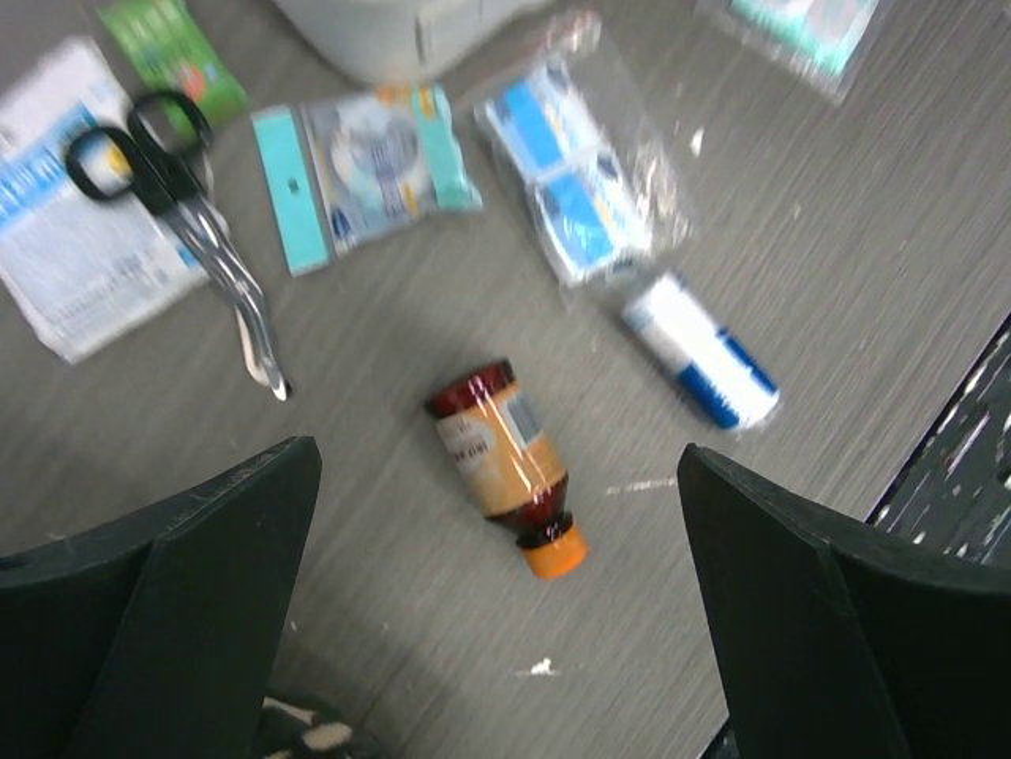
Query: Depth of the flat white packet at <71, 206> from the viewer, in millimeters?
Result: Depth: 273 millimeters.
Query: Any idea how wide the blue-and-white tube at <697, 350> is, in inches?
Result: It measures about 1.3 inches.
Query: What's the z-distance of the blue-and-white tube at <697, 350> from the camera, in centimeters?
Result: Approximately 28.7 centimeters.
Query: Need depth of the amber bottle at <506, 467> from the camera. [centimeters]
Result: Around 26.8 centimeters.
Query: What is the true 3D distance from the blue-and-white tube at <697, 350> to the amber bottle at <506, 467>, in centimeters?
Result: I get 10.4 centimeters.
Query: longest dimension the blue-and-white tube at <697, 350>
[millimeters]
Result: It comes to about 83 millimeters.
